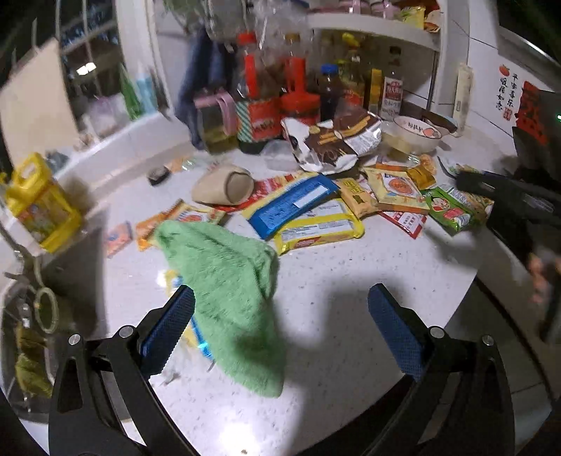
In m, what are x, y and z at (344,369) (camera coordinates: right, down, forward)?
(0.060, 0.136, 0.168)

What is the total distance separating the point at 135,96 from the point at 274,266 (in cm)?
52.2

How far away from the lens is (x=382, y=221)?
11.41 inches

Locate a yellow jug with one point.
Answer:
(39,203)

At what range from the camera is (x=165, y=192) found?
377 mm

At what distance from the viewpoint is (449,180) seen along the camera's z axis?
0.353m

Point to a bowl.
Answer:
(417, 132)

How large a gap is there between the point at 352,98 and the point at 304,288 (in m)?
0.473

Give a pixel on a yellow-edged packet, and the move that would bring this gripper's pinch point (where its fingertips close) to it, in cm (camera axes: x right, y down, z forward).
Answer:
(319, 230), offset (4.7, -3.2, 13.5)

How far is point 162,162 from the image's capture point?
44.5 cm

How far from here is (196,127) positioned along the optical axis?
41.5 centimetres

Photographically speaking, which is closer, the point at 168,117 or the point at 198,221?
the point at 198,221

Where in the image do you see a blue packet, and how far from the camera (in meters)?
(295, 202), 0.287 meters

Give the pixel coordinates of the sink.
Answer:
(32, 316)

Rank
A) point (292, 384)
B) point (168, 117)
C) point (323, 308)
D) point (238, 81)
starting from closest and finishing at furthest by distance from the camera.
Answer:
point (292, 384), point (323, 308), point (238, 81), point (168, 117)

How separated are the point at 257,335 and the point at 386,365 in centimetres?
13.3

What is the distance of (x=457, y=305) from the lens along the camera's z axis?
0.190m

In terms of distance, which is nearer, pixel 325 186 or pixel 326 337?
pixel 326 337

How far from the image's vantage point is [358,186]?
30.7 cm

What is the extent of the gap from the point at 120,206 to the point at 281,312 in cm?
39.8

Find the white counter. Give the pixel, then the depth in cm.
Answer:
(351, 309), 21.1 cm

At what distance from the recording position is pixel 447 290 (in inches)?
8.10

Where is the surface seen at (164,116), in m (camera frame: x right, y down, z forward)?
(-0.270, -0.257, 0.393)
